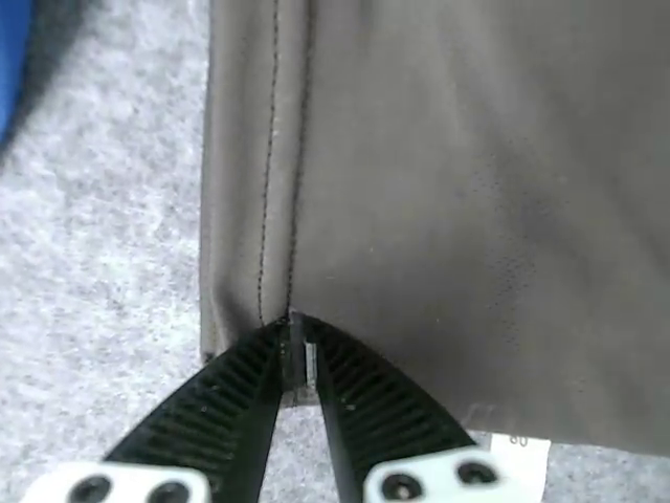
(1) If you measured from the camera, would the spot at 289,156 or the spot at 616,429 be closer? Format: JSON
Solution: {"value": "spot at 289,156"}
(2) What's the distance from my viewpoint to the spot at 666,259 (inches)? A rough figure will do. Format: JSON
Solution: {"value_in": 4}
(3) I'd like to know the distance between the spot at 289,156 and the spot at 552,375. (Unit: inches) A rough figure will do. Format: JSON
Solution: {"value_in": 3}
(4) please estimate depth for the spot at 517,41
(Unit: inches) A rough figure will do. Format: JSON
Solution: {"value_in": 4}
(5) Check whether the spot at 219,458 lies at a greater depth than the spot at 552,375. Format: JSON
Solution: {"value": false}
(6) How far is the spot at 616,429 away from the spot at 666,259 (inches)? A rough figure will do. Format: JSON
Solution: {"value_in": 2}
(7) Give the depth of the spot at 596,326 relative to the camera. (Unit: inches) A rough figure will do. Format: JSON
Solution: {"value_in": 5}
